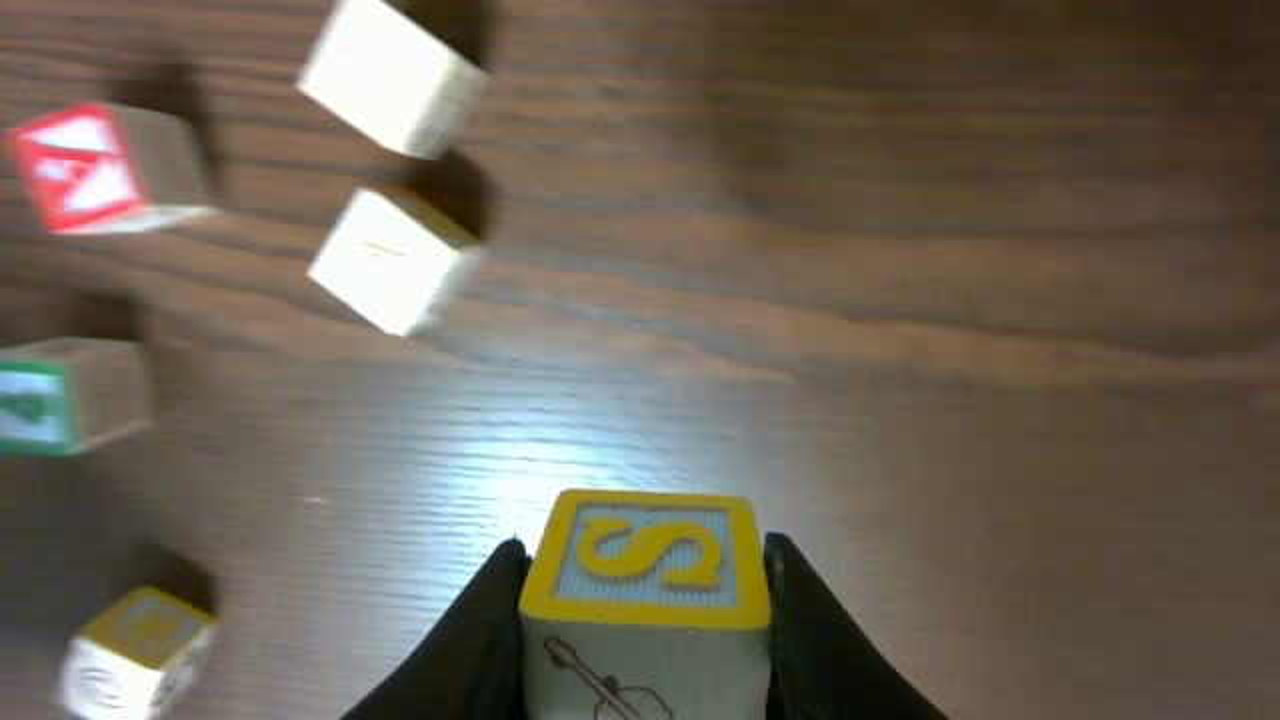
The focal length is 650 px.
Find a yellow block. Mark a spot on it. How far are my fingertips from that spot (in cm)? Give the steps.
Where the fingertips would meet: at (632, 595), depth ≈ 9.5 cm
Yellow block: at (647, 561), depth ≈ 8.5 cm
Forward = object depth - fingertip depth = 8.5 - 9.5 = -1.0 cm
Right of the fingertips ≈ 0.2 cm
Down from the fingertips ≈ -0.8 cm
Total distance = √(forward² + right² + down²) = √((-1.0)² + 0.2² + (-0.8)²) = 1.3 cm
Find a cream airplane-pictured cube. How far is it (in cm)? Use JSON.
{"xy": [141, 649], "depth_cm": 22.0}
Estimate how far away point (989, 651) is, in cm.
22.3
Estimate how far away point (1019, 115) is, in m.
0.185
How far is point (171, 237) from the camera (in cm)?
21.2
